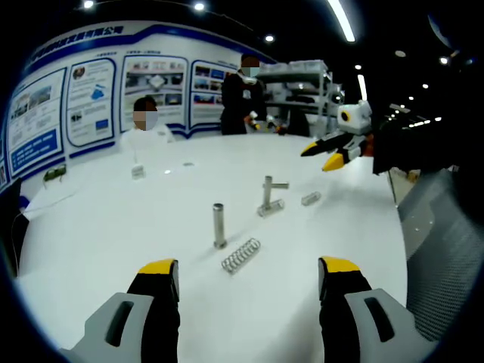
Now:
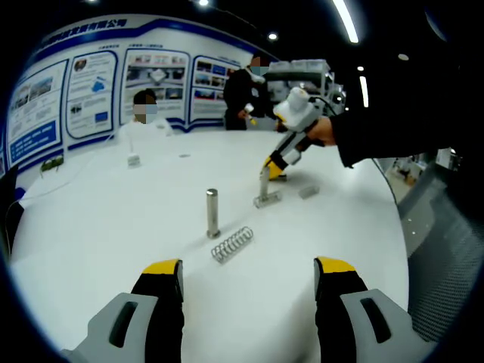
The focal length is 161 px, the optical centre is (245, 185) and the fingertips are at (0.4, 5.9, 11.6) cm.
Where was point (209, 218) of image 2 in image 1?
[215, 230]
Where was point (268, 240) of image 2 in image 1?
[275, 250]
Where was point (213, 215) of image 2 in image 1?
[220, 228]
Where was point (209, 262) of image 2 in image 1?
[219, 274]
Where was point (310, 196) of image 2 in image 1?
[313, 203]
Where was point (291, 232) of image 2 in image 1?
[295, 240]
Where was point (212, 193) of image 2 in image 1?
[218, 208]
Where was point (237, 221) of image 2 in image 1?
[243, 231]
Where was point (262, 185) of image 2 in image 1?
[264, 194]
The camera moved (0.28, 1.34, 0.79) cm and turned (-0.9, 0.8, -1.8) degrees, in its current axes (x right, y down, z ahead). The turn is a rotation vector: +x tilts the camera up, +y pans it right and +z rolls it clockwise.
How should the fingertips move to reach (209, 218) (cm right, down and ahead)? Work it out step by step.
Match in image 1: (215, 230)
Lens distortion: small
Without the rotation = (215, 230) rotated by (0.9, -0.8, 1.8) degrees = (211, 226)
Parallax in y = 226 - 218 = 8 px, too small to triangulate
Depth ≈ 16.8 cm
Right of the camera ≈ -4.0 cm
Down from the camera ≈ 3.5 cm
From the fingertips = (right, down, depth) - fingertips = (-4.0, 3.5, 16.8) - (0.4, 5.9, 11.6) = (-4.4, -2.4, 5.2) cm
Between the fingers? no
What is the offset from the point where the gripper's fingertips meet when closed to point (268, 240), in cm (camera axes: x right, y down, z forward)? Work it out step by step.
Match in image 1: (275, 250)
Lens distortion: small
Without the rotation = (275, 250) rotated by (0.9, -0.8, 1.8) degrees = (271, 248)
Parallax in y = 248 - 240 = 8 px, too small to triangulate
Depth ≈ 18.0 cm
Right of the camera ≈ 2.7 cm
Down from the camera ≈ 6.5 cm
From the fingertips = (right, down, depth) - fingertips = (2.7, 6.5, 18.0) - (0.4, 5.9, 11.6) = (2.3, 0.6, 6.4) cm
Between the fingers? no
